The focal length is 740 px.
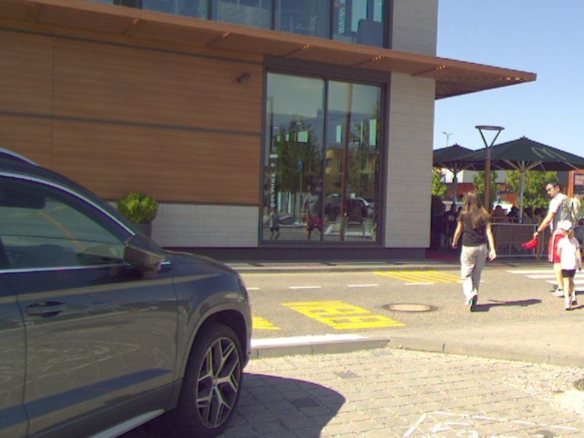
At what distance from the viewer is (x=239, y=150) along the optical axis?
48.3 ft

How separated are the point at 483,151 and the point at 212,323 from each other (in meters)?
13.1

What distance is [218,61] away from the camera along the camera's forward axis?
47.4ft

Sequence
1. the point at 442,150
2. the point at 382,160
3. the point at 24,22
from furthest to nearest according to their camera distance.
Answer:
the point at 442,150 → the point at 382,160 → the point at 24,22

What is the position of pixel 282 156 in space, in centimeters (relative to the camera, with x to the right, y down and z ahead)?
(-31, -287, 3587)

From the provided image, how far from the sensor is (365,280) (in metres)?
12.3

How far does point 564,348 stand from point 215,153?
30.3ft

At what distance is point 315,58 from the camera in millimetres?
15146

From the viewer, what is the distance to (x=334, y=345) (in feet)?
22.7

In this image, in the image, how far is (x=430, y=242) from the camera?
18.9 m

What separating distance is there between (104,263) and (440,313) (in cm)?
598

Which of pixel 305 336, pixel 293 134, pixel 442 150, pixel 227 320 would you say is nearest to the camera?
pixel 227 320

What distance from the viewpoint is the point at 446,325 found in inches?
308

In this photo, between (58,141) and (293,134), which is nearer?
(58,141)

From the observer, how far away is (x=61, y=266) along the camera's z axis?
3573mm

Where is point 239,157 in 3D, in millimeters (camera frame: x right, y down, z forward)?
(-947, -1135, 14692)

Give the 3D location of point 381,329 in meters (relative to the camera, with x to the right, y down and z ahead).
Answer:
(0.93, 1.10, 7.62)

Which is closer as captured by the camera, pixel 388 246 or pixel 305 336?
pixel 305 336

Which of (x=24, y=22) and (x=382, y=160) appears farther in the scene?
(x=382, y=160)

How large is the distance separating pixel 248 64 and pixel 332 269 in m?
4.16

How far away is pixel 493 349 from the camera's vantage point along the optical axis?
6.61 m

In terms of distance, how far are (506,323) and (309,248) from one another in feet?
25.4

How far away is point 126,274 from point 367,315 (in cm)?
544
